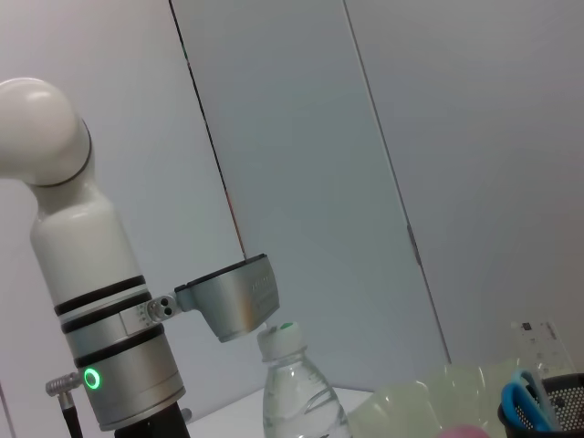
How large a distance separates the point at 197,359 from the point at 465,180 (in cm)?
53.7

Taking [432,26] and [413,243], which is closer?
[432,26]

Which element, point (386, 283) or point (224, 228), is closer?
point (386, 283)

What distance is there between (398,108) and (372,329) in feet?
0.960

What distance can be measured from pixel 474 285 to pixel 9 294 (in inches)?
23.76

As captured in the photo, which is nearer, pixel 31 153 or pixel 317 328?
pixel 31 153

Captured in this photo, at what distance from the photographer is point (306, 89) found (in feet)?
2.336

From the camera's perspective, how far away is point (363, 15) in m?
0.604

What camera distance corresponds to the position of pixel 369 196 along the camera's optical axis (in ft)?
2.186

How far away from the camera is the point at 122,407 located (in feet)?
1.061

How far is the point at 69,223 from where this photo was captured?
339mm

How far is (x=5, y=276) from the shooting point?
0.758 metres

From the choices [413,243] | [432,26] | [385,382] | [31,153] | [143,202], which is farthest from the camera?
[143,202]

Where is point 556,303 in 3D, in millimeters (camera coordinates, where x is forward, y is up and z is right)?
(507, -76, 235)

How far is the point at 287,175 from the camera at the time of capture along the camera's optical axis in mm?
790

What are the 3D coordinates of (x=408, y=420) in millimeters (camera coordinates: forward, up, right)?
(549, -197, 109)

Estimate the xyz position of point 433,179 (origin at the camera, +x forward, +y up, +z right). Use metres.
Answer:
(0.581, 0.043, 0.143)

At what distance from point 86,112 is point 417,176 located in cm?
52.4

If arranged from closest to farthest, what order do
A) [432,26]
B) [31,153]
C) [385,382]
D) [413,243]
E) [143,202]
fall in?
[31,153] < [432,26] < [413,243] < [385,382] < [143,202]

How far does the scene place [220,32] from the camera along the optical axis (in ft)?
2.766

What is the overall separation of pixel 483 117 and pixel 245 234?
50.2cm

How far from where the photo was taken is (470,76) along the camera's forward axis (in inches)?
20.40

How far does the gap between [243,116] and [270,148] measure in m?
0.080
